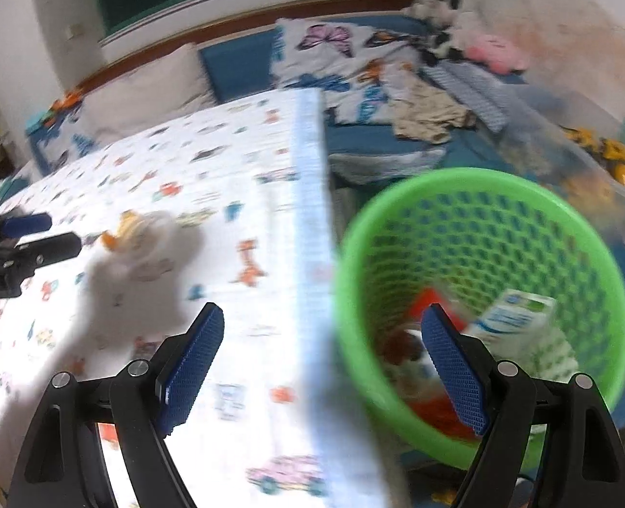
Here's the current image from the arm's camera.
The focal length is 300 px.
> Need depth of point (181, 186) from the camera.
~351mm.
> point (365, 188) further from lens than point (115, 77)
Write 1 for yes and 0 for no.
0
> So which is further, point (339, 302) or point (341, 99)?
Point (341, 99).
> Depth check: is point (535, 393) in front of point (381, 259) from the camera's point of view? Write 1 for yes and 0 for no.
1
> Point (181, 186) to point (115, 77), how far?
~1494mm.
